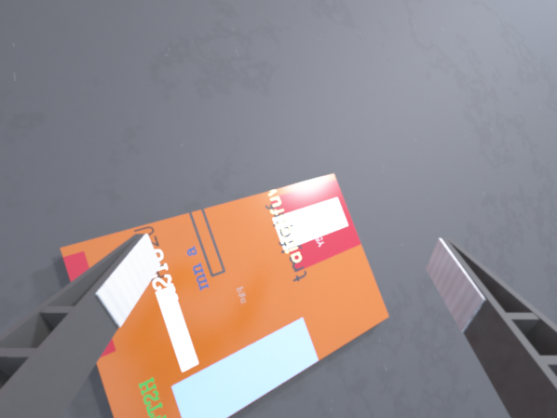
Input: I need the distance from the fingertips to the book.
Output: about 11.2 centimeters
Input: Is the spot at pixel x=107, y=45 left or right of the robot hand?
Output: left
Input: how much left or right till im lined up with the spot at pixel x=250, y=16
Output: left 4.6 centimeters
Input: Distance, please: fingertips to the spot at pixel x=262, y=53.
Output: about 22.9 centimeters
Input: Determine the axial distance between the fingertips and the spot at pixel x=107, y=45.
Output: about 16.4 centimeters
